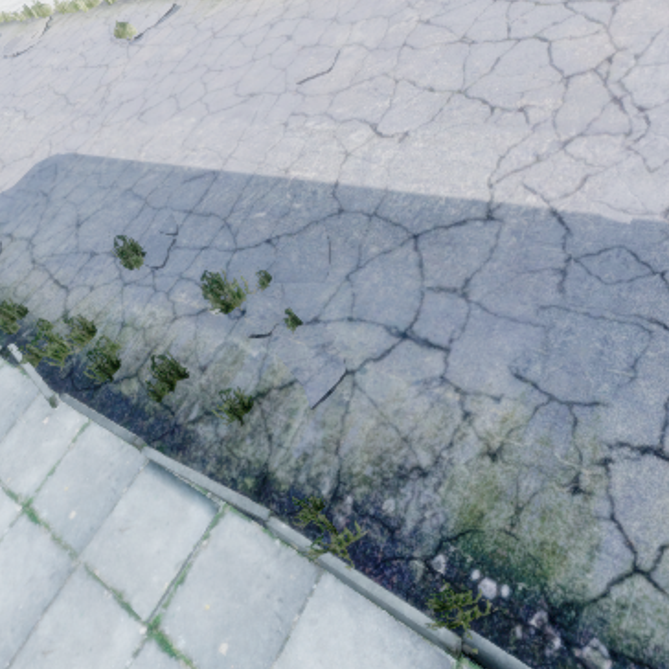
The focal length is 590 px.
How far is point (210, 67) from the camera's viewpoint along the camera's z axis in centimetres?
953

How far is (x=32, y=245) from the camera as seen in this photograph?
8399mm

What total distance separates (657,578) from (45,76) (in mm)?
14583

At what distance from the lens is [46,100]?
11757 mm

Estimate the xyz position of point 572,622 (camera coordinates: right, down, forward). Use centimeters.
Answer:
(131, 157, 365)

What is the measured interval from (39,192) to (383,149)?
244 inches

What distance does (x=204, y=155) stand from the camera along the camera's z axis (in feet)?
26.1

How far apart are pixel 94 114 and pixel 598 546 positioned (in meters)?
10.4

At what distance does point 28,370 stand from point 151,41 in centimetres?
811

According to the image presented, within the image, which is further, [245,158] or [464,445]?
[245,158]

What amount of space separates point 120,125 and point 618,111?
25.3 feet

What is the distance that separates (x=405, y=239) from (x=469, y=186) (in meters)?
0.84

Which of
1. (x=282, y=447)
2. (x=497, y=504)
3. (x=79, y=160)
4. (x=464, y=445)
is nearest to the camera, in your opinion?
(x=497, y=504)

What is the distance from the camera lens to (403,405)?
15.6 feet

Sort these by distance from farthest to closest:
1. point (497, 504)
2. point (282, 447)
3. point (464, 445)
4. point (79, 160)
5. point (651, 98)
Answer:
point (79, 160), point (651, 98), point (282, 447), point (464, 445), point (497, 504)

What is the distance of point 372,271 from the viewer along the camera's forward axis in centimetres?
561

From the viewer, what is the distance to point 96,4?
14444mm

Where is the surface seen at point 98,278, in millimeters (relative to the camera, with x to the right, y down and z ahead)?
(-3035, -732, 7261)

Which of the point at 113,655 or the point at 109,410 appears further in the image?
the point at 109,410

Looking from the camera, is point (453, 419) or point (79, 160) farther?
point (79, 160)

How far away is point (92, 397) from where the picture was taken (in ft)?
20.0

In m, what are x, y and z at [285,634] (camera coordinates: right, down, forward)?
(-0.35, 1.95, 4.16)

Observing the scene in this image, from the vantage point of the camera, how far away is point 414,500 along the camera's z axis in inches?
170
